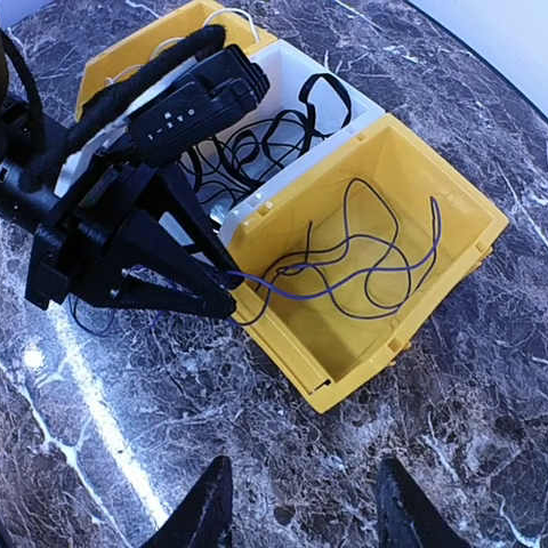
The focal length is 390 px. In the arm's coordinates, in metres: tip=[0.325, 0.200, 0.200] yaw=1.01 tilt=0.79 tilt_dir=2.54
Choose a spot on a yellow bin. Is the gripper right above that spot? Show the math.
Yellow bin: pixel (328, 353)
Going straight down, the gripper lands at: (294, 433)
Error right in the image: about 0.025 m
Error up in the image: about 0.060 m
Image right, in the arm's axes = (cos(yaw), sin(yaw)) = (cos(1.01), sin(1.01)) = (0.532, 0.847)
Image up, in the arm's axes = (-sin(yaw), cos(yaw)) = (-0.847, 0.532)
Move = error right * image right + error up * image up = 0.025 * (0.532, 0.847) + 0.060 * (-0.847, 0.532) = (-0.038, 0.053) m
Goal = tip + move = (0.325, 0.200) + (-0.038, 0.053) = (0.287, 0.253) m
Distance to move = sqrt((-0.038)^2 + 0.053^2) = 0.065 m
Lined up (within 0.02 m)? 0.065 >= 0.02, so no
